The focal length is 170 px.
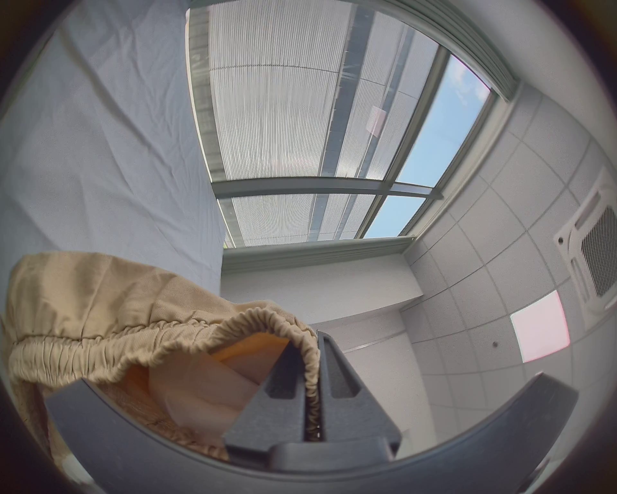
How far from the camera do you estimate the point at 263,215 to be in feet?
5.135

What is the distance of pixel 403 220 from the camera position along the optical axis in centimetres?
223.8

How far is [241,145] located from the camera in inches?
41.21

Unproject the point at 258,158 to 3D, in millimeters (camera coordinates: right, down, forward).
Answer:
(-381, -688, 1172)

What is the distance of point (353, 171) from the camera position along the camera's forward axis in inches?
56.66

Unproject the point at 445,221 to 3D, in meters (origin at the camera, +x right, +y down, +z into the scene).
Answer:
(1.814, -0.339, 1.797)

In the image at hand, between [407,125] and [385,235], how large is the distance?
167.3 cm

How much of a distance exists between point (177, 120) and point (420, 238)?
2.944 m

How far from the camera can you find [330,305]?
203.7cm

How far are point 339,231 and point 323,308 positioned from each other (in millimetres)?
984

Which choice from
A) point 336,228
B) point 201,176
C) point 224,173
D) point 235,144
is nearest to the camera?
point 201,176

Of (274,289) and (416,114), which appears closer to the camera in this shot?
(416,114)

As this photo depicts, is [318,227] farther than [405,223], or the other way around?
[405,223]

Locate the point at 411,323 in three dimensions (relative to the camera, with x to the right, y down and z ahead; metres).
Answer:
(1.797, 1.318, 2.453)

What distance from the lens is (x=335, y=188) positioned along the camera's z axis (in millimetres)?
1413

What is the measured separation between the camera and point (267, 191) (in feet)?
4.297

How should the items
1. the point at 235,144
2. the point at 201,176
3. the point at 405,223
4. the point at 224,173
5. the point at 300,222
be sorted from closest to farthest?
the point at 201,176
the point at 235,144
the point at 224,173
the point at 300,222
the point at 405,223

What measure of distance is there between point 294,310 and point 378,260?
151.8cm

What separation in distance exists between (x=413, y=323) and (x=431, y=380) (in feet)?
3.481

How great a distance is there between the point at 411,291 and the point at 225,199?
2.738 metres

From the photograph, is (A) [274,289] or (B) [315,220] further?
(A) [274,289]

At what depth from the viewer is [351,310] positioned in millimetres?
2029

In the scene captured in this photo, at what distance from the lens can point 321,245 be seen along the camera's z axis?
196.4 cm
